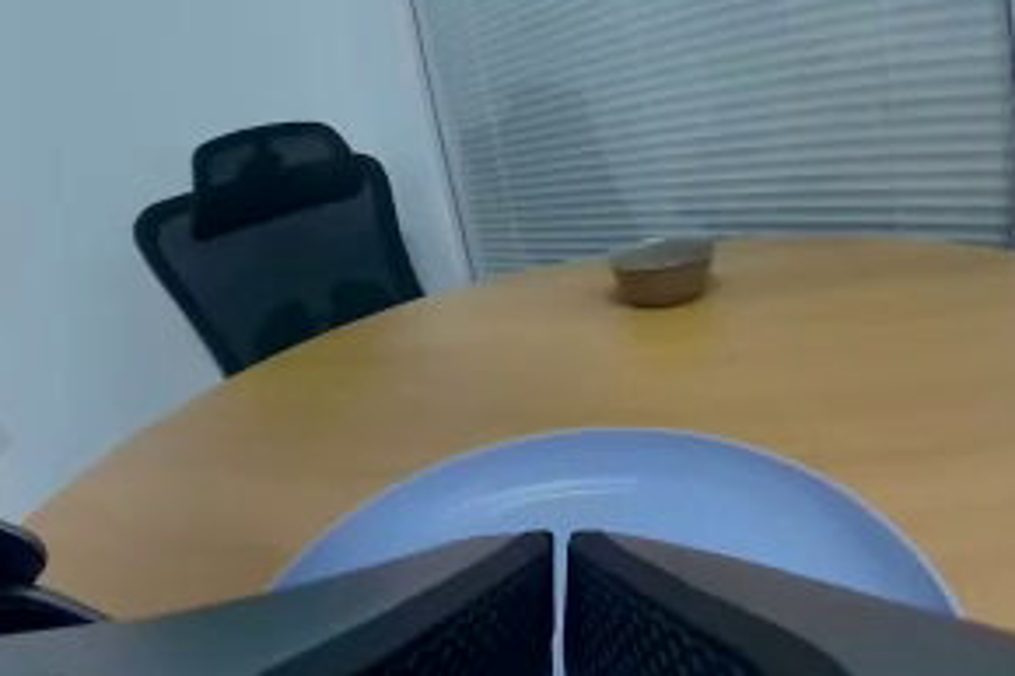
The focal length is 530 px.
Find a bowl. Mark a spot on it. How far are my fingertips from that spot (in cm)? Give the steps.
Where the fingertips would meet: pixel (545, 517), depth ≈ 10.7 cm
Bowl: pixel (663, 274), depth ≈ 49.6 cm
Ahead = object depth - fingertip depth = 49.6 - 10.7 = 38.9 cm
Right of the fingertips ≈ 8.8 cm
Down from the fingertips ≈ -4.7 cm
Total distance = sqrt(ahead^2 + right^2 + down^2) = sqrt(38.9^2 + 8.8^2 + (-4.7)^2) = 40.2 cm
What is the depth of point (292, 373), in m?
0.51
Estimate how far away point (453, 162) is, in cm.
117.5
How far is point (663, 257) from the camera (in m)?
0.57
